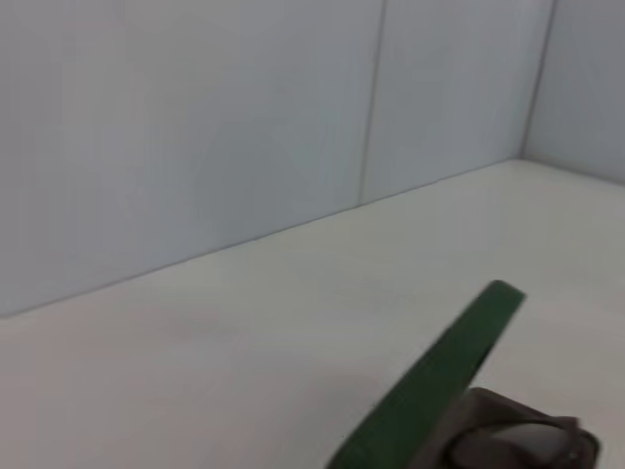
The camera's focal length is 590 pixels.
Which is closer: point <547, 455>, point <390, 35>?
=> point <547, 455>
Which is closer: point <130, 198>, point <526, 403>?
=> point <526, 403>
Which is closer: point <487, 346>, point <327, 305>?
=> point <487, 346>
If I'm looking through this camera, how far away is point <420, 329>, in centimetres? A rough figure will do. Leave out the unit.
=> 39
